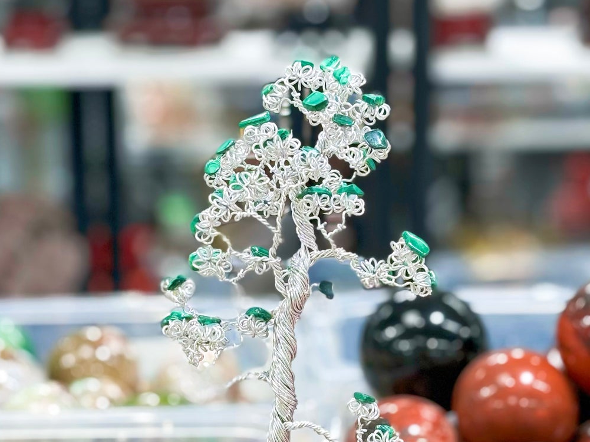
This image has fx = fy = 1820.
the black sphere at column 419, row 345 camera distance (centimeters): 92.7
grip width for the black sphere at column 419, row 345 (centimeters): 6.5
